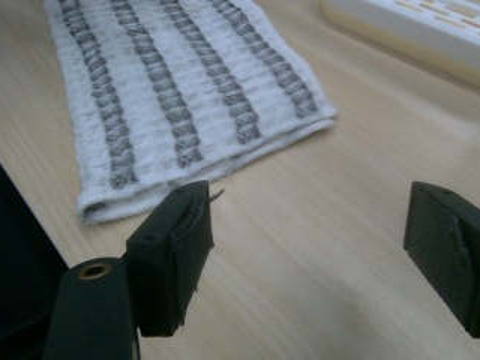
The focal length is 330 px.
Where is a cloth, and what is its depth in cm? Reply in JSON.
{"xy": [195, 95], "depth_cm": 19.0}
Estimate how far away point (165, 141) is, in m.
0.172
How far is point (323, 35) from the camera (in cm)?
23.8
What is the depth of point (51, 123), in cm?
19.0
